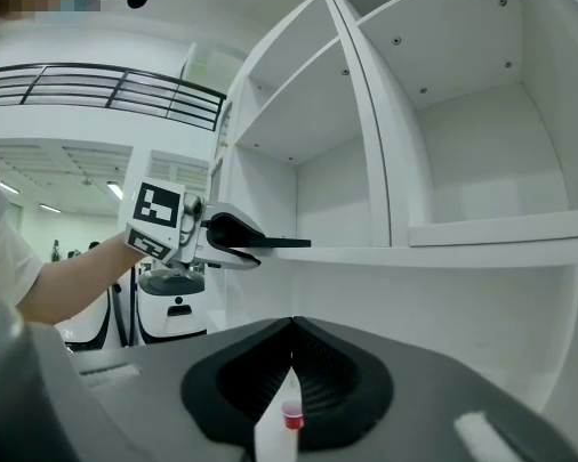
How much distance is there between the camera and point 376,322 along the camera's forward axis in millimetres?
355

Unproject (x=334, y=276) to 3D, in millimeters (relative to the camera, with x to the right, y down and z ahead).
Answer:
(127, 130, 470)

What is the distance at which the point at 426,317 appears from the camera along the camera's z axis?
271mm

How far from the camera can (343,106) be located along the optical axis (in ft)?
1.125

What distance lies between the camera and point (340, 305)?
0.440 m

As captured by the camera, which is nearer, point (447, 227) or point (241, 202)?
point (447, 227)

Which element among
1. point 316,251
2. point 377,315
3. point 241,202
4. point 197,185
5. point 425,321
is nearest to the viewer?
point 316,251

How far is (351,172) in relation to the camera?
44.7 centimetres

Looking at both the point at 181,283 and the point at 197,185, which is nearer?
the point at 181,283

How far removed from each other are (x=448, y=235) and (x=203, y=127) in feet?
9.514

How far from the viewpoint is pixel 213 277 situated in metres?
0.721

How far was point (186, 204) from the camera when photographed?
0.220 metres

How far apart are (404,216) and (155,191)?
0.901ft

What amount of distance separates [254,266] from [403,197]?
226 mm

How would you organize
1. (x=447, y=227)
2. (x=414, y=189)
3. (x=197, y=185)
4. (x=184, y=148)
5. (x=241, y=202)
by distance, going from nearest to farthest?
(x=447, y=227) → (x=414, y=189) → (x=241, y=202) → (x=184, y=148) → (x=197, y=185)

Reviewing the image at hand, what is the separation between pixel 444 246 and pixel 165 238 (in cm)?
26.7

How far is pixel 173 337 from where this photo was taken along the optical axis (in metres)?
1.017

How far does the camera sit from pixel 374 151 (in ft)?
0.500

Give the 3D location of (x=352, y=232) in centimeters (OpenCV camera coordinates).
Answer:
(16.4, 0.2, 43.0)

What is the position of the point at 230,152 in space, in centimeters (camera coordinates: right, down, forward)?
(-18.3, -24.5, 50.1)

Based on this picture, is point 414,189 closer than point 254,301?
Yes

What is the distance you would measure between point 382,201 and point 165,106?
120.39 inches

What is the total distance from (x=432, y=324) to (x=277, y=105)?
0.586 m
